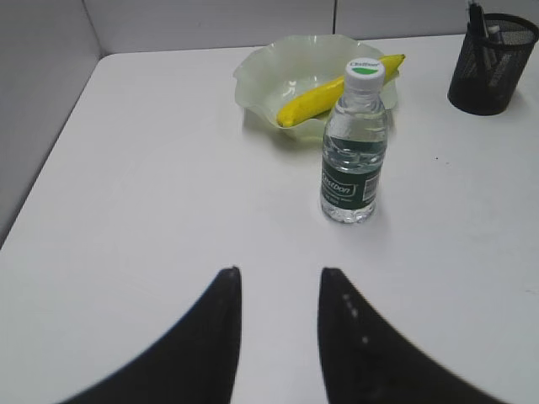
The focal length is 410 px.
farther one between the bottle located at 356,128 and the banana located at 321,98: banana
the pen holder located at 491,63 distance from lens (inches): 20
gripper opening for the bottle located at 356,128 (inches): 2
